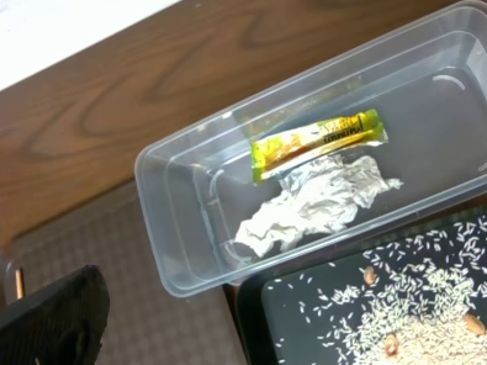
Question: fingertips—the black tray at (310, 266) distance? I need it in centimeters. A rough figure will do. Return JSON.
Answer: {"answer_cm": 31}

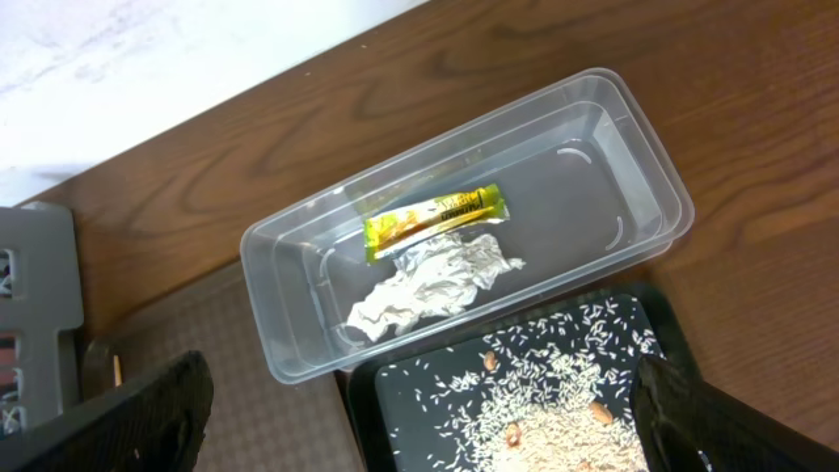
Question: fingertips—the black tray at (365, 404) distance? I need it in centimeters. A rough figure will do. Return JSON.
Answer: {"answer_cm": 33}

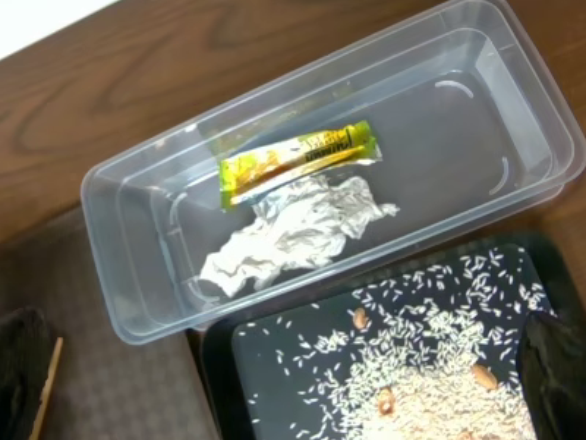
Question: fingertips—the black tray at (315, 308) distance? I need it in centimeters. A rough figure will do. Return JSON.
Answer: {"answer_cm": 31}

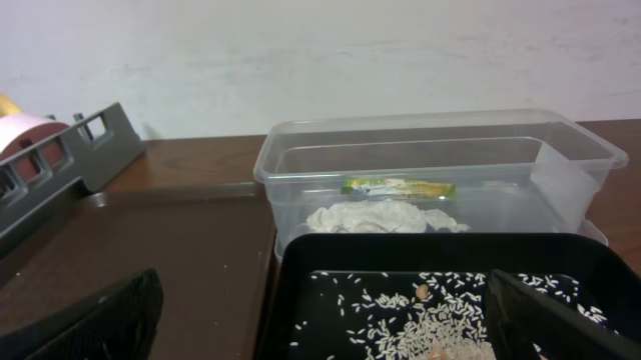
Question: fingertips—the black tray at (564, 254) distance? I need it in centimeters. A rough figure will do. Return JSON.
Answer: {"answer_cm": 29}

